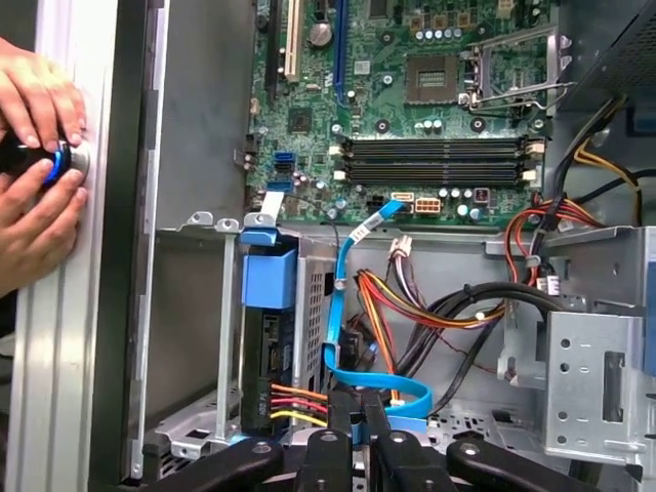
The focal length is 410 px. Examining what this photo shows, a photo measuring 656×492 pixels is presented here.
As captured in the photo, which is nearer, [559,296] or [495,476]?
[495,476]

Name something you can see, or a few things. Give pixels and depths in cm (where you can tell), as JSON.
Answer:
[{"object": "looped blue flat cable", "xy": [385, 380]}, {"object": "disk", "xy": [264, 354], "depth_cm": 20.8}]

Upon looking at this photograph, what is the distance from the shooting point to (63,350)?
0.422 metres

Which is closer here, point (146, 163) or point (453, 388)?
point (146, 163)

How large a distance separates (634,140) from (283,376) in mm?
304

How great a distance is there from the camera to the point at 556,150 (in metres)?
0.307

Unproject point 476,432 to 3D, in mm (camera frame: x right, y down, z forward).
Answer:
(106, 129, 288)

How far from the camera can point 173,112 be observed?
0.265m

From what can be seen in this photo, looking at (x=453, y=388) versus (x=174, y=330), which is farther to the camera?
(x=453, y=388)

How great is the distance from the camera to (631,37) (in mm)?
211

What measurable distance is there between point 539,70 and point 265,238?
25.5cm

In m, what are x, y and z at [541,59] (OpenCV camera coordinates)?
(0.162, -0.146, 0.305)

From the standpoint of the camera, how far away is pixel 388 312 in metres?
0.339

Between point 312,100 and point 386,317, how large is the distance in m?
0.195

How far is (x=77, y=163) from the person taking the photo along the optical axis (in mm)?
413

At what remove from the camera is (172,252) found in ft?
0.854

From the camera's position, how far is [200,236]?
260 millimetres

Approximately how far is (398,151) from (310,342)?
0.176 m
